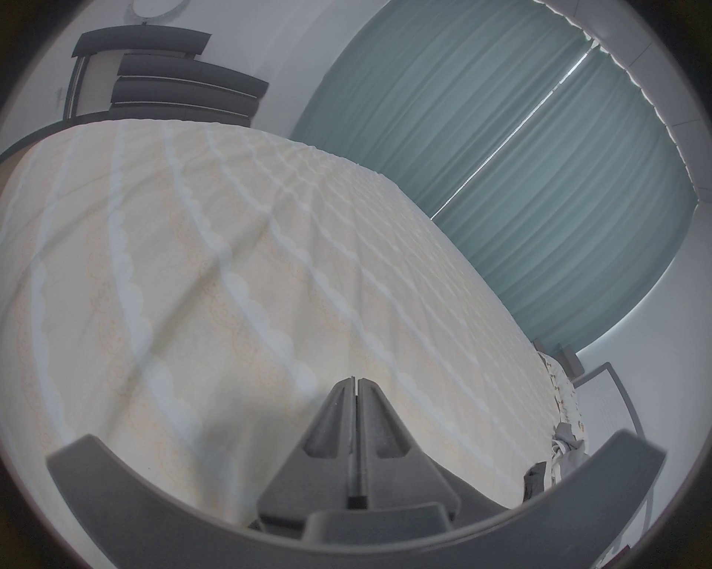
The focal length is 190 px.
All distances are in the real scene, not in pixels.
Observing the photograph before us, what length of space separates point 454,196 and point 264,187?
1.351 meters

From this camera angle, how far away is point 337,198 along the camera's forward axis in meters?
0.379

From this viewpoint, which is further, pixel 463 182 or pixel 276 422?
pixel 463 182

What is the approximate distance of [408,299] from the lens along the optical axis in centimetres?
28.2

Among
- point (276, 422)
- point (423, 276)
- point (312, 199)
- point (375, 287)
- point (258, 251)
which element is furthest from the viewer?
point (423, 276)

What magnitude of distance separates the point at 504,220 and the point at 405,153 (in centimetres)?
86.1

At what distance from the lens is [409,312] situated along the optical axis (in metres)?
0.263

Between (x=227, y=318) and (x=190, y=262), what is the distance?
54 millimetres

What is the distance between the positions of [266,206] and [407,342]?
24.0 cm

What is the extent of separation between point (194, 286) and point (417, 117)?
1694mm

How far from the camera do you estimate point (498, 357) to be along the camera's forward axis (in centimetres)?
38.5

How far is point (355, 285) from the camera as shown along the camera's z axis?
0.227 m

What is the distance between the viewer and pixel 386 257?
0.328m

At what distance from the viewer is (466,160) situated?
107.1 centimetres

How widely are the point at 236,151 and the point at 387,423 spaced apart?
40.6 centimetres

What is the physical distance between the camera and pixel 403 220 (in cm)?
57.7

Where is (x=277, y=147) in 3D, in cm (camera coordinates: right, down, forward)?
(-17.6, -31.2, 36.6)

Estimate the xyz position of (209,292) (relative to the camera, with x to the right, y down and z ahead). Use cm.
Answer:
(-10.5, 0.6, 11.9)

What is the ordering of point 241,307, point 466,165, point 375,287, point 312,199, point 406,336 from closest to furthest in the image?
point 241,307, point 406,336, point 375,287, point 312,199, point 466,165

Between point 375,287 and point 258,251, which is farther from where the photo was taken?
point 375,287

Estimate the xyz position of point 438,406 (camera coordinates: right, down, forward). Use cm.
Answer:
(9.4, 13.7, 18.4)

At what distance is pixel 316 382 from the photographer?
13.0 cm

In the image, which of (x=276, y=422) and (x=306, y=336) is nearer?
(x=276, y=422)
